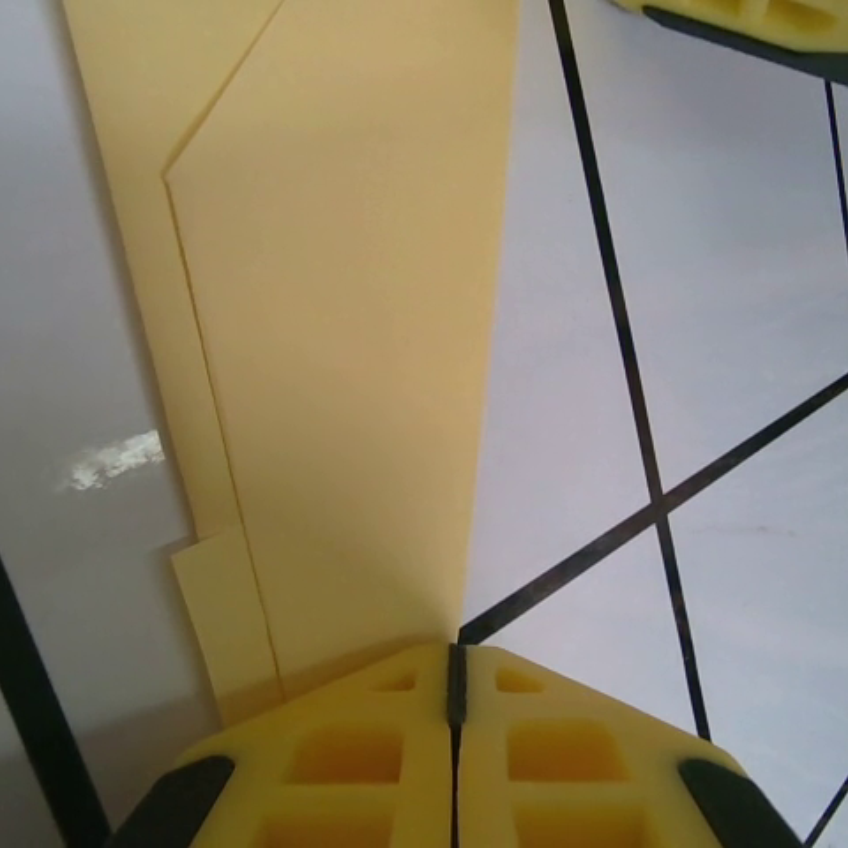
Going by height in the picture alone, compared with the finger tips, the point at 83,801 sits lower.
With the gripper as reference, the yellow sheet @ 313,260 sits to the left.
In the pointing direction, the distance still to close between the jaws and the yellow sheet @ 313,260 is 1.7 centimeters.
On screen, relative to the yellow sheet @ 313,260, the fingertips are lower.
